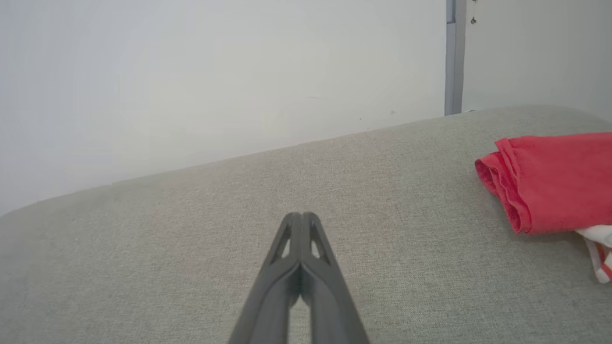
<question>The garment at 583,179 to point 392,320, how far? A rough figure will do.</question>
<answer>7 inches</answer>
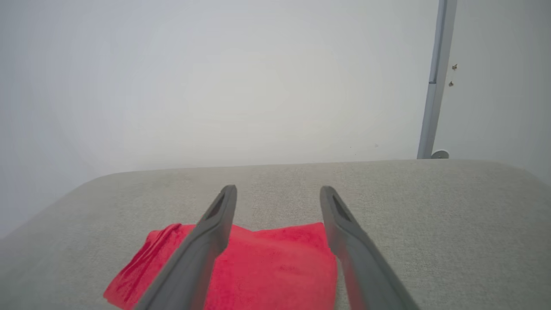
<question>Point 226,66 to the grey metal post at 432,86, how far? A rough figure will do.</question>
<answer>19 inches</answer>
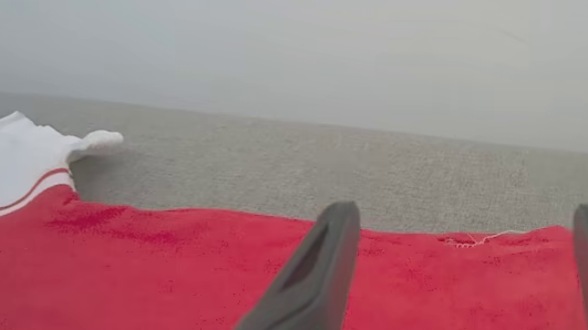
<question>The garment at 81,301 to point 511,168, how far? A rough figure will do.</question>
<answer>9 inches</answer>
